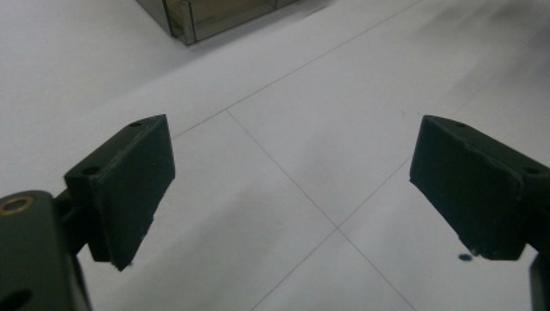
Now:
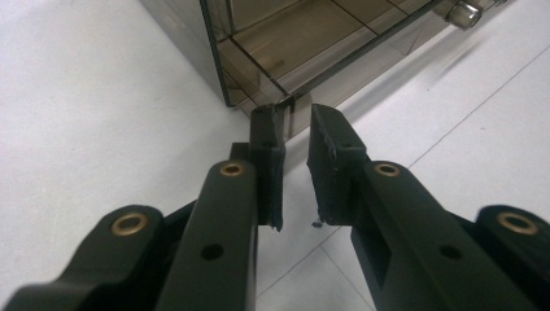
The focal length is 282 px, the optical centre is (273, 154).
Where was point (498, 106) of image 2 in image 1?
[343, 34]
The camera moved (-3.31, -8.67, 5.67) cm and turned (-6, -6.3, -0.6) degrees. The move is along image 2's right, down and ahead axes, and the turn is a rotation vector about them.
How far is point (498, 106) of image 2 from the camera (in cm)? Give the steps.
In image 1: (343, 34)
Lens distortion: small
Corrected for the turn = (343, 34) rotated by (6, 6.3, 0.6) degrees = (383, -7)
Parallax in x = 383 − 498 = -115 px
Pixels from centre = 383 − 273 = 110 px
Depth = (focal length × move right − pixels from centre × move ahead) ÷ parallax = (282 × (-3.31) − 110 × 5.67) ÷ (-115) = (-933.42 − 623.7) ÷ (-115) = -1557.12 ÷ (-115) = 13.5 cm
